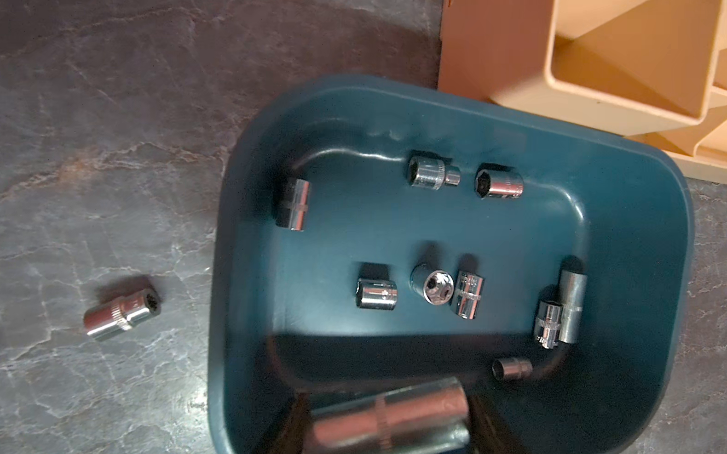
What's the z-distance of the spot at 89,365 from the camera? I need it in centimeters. 16.5cm
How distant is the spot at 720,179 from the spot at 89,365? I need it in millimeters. 449mm
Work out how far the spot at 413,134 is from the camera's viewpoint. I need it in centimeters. 15.8cm
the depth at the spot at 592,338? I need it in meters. 0.213m
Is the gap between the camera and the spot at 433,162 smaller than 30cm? yep
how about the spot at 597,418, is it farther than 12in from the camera nope
